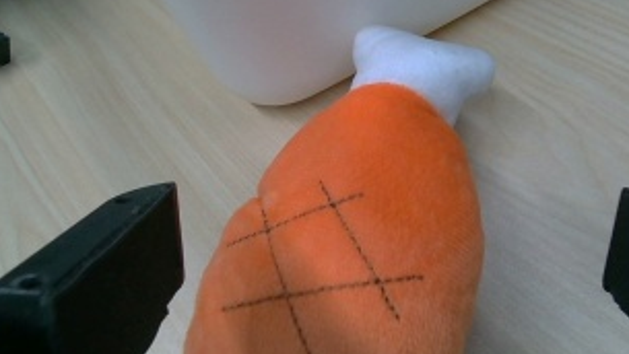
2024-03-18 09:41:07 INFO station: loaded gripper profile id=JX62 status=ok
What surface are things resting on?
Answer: A light wood-grain surface
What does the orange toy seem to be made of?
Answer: Soft plush fabric
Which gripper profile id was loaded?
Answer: JX62
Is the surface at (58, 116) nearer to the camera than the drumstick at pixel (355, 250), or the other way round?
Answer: The drumstick at pixel (355, 250).
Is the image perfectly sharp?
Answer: No, it looks slightly soft and grainy.
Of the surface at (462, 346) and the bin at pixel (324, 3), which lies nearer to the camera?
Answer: The surface at (462, 346).
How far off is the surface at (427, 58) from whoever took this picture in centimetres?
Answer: 14.5 centimeters.
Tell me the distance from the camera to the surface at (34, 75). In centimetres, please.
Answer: 26.5 centimeters.
